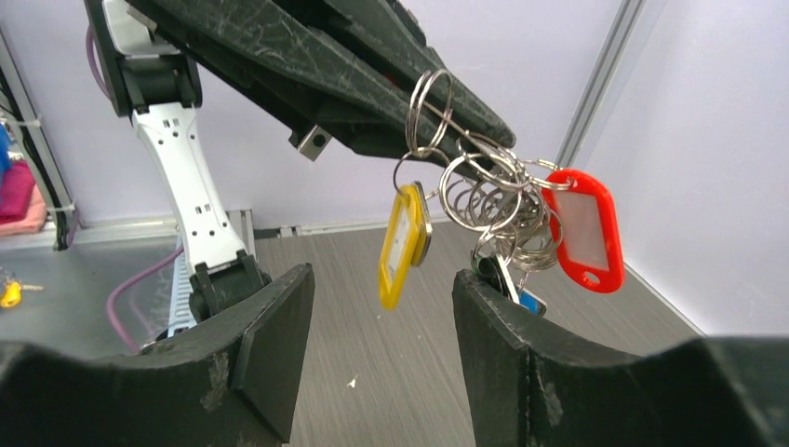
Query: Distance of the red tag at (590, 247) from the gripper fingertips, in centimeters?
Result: 7.1 cm
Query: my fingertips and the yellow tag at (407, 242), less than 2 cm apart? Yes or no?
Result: no
